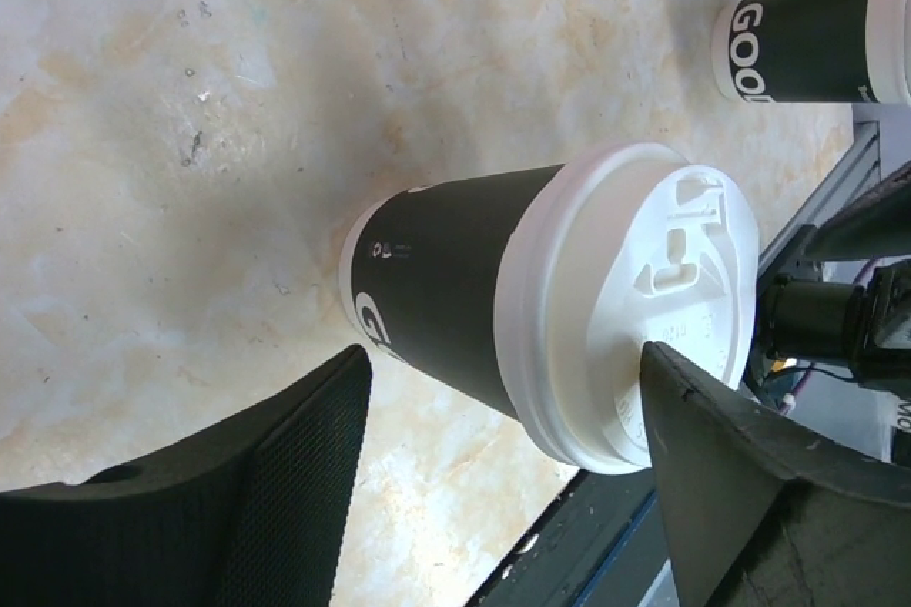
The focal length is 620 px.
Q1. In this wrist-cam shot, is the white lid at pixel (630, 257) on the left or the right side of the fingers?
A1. Right

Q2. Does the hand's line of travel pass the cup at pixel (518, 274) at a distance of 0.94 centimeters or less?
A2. No

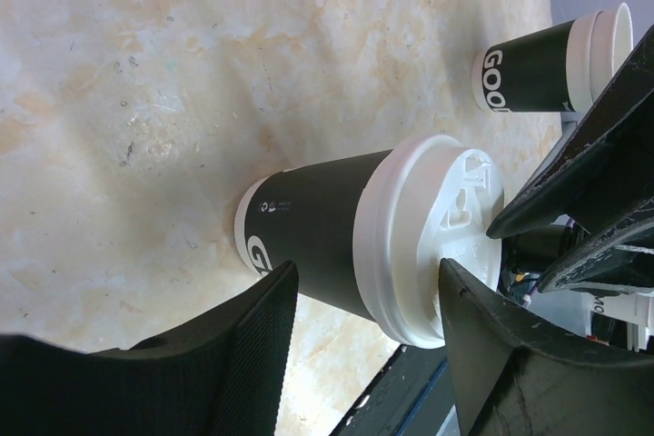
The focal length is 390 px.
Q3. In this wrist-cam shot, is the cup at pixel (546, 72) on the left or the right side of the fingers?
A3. Right

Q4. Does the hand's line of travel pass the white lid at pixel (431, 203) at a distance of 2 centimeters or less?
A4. No

